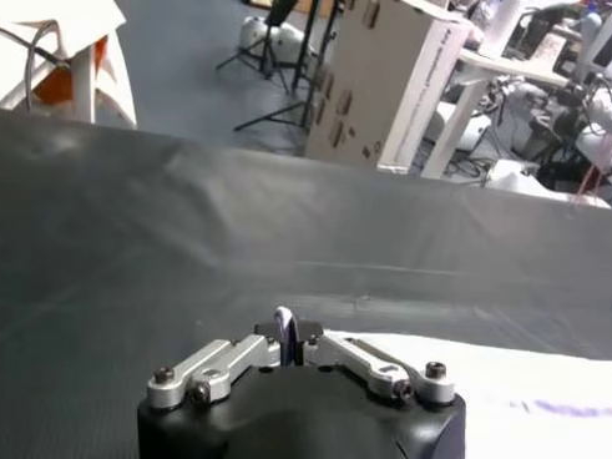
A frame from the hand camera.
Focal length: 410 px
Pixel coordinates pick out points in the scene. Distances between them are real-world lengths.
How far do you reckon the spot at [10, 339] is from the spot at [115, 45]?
0.856m.
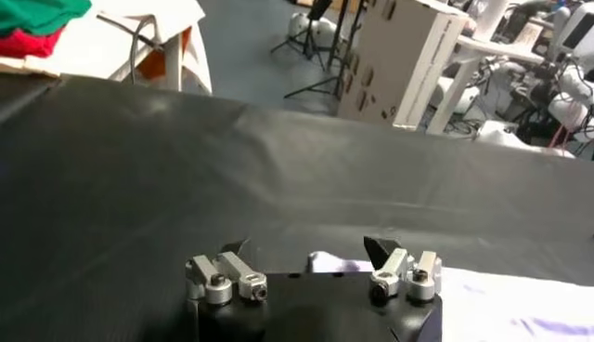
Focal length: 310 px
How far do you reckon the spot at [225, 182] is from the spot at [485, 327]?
0.226m.
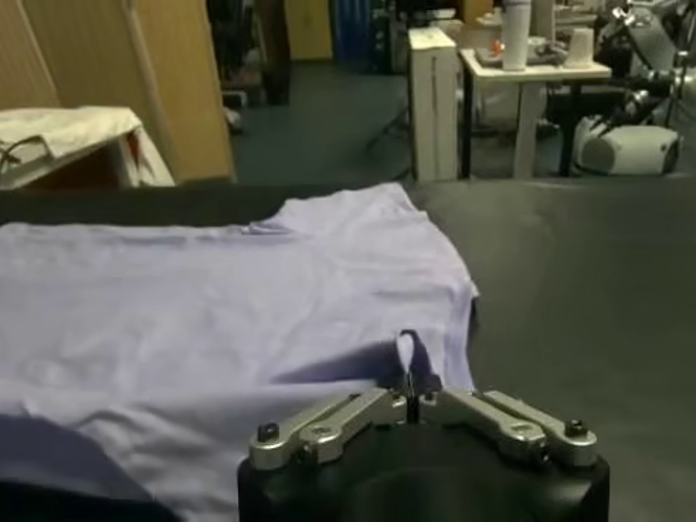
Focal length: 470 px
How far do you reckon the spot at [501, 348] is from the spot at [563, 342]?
0.047m.
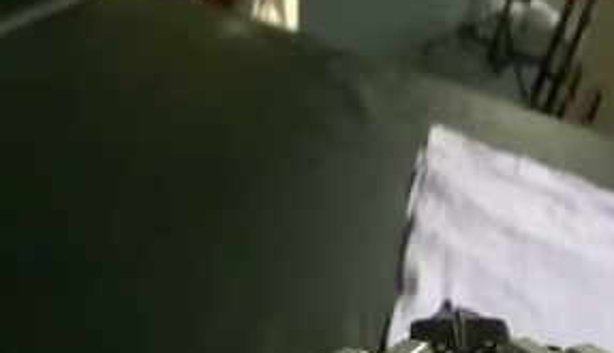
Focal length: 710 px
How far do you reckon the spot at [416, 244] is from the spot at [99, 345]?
0.185m.
